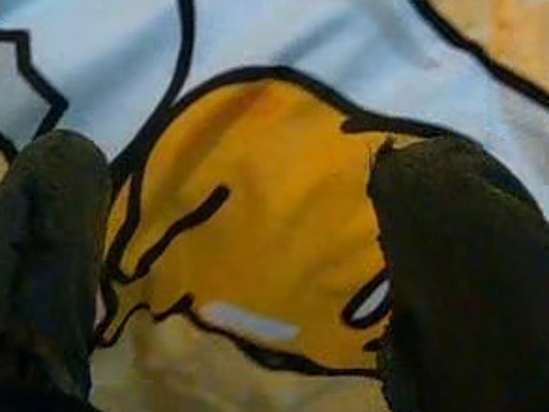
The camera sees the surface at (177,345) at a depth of 31cm.
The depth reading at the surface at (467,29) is 27cm.
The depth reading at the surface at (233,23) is 25cm.
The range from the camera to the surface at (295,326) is 28cm.
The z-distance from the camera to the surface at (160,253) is 28cm.
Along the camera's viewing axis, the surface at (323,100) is 26cm out.
